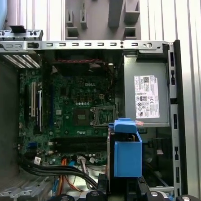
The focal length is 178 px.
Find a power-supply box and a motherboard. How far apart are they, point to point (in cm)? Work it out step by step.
Power-supply box: pixel (145, 94), depth ≈ 32.1 cm
Motherboard: pixel (72, 108), depth ≈ 45.2 cm
Gap in the image plane ≈ 16.4 cm
Depth gap = 45.2 − 32.1 = 13.1 cm
Straight-line distance = √(gap in the image plane² + depth gap²) = √(16.4² + 13.1²) = 21.0 cm
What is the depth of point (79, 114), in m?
0.45
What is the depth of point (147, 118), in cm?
31.8
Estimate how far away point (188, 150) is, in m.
0.48
